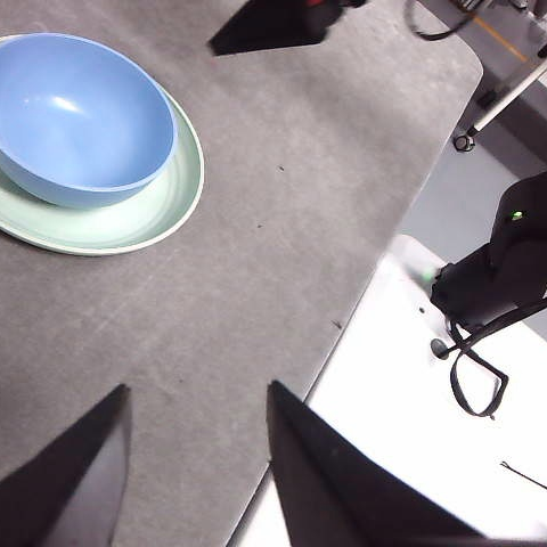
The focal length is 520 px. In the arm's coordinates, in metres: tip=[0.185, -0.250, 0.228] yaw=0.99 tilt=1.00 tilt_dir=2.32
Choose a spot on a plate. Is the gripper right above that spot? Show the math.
Plate: pixel (160, 210)
Spot straight below the gripper: (75, 530)
Offset right in the picture ≈ 0.034 m
Offset up in the picture ≈ 0.227 m
Picture right, in the arm's axes = (cos(yaw), sin(yaw)) = (cos(0.99), sin(0.99)) = (0.549, 0.836)
Picture up, in the arm's axes = (-sin(yaw), cos(yaw)) = (-0.836, 0.549)
Move = offset right × picture right + offset up × picture up = 0.034 × (0.549, 0.836) + 0.227 × (-0.836, 0.549) = (-0.171, 0.153) m
New position = tip + move = (0.185, -0.250) + (-0.171, 0.153) = (0.014, -0.097) m
Distance to move = √((-0.171)² + 0.153²) = 0.229 m
Lined up (within 0.02 m)? 0.229 ≥ 0.02, so no
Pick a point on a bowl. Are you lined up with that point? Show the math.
Bowl: pixel (73, 114)
Spot straight below the gripper: (75, 530)
Offset right in the picture ≈ -0.044 m
Offset up in the picture ≈ 0.291 m
Picture right, in the arm's axes = (cos(yaw), sin(yaw)) = (cos(0.99), sin(0.99)) = (0.549, 0.836)
Picture up, in the arm's axes = (-sin(yaw), cos(yaw)) = (-0.836, 0.549)
Move = offset right × picture right + offset up × picture up = -0.044 × (0.549, 0.836) + 0.291 × (-0.836, 0.549) = (-0.267, 0.123) m
New position = tip + move = (0.185, -0.250) + (-0.267, 0.123) = (-0.082, -0.127) m
Distance to move = √((-0.267)² + 0.123²) = 0.294 m
Lined up (within 0.02 m)? 0.294 ≥ 0.02, so no
